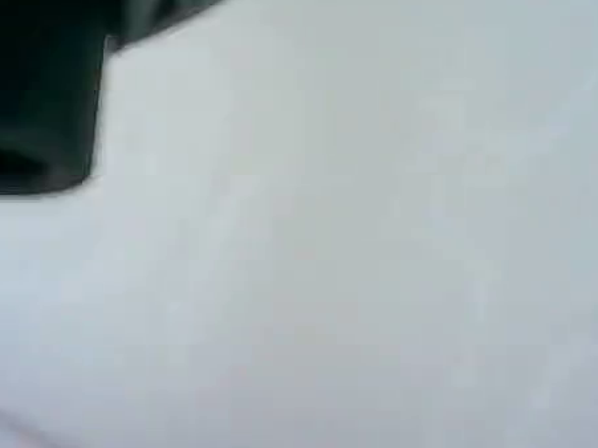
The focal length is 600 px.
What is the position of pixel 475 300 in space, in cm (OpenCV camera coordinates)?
(7.5, 3.2, 26.3)

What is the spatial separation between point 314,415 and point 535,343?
9.9 centimetres

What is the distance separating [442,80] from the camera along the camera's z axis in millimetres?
255

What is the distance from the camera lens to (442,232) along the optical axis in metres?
0.260

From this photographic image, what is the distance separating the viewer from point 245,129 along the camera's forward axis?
254mm

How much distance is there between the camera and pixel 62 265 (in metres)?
0.255

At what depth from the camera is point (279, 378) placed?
0.262 metres

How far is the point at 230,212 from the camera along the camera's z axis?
0.256m

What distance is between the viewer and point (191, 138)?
0.254 meters

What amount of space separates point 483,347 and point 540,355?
0.080ft

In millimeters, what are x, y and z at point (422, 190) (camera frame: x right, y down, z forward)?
(52, -14, 259)

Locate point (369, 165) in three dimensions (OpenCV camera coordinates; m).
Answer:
(0.030, -0.025, 0.257)

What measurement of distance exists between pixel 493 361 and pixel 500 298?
0.089 feet

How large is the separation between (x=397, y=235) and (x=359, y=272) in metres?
0.022

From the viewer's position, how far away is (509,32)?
0.254m

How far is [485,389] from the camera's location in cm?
26.6

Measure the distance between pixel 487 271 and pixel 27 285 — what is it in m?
0.197

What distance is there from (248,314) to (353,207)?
0.212 ft
